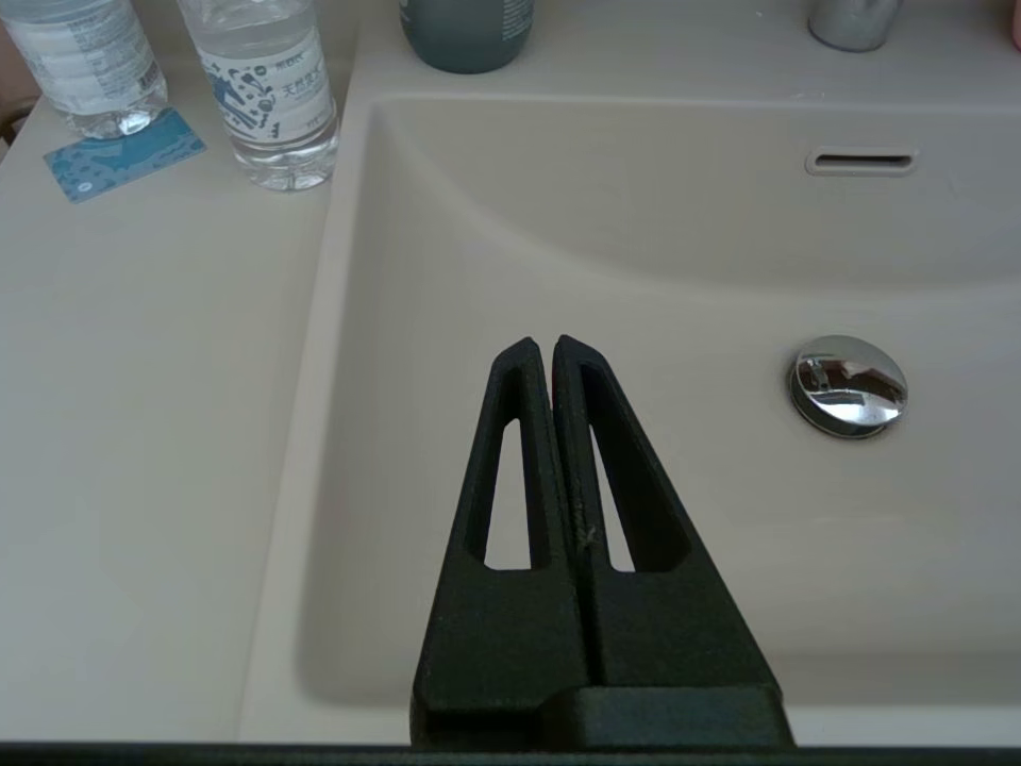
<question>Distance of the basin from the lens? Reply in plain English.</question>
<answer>Roughly 17.7 inches from the viewpoint.</answer>
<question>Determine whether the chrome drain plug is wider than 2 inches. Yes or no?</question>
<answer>yes</answer>
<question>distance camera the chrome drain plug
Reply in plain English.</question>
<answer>Looks like 16.5 inches.</answer>
